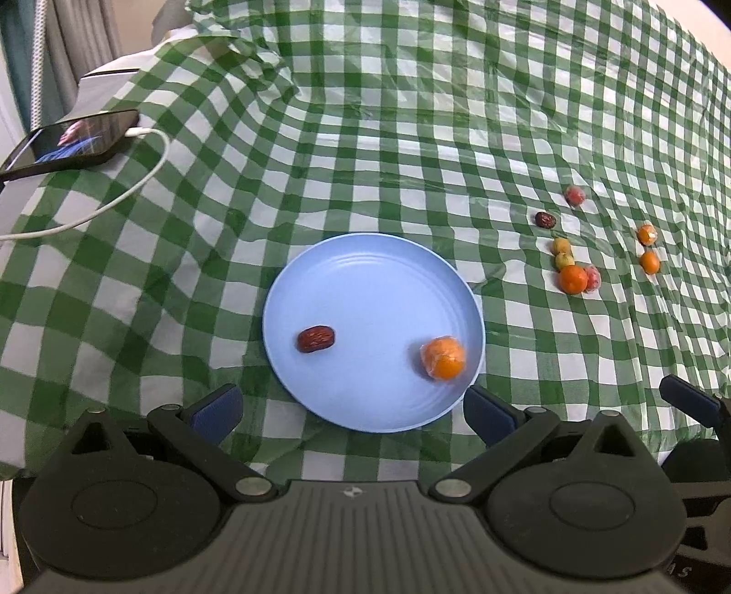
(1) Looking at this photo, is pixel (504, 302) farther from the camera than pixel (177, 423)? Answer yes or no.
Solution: yes
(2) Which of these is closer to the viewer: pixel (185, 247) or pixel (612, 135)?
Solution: pixel (185, 247)
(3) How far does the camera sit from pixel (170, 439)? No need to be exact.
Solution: about 7cm
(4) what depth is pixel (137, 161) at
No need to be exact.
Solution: about 24cm
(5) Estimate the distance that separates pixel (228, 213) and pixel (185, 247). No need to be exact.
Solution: about 8cm
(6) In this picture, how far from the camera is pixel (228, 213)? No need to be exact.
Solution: about 33cm
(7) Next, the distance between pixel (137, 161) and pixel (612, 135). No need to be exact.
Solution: about 78cm
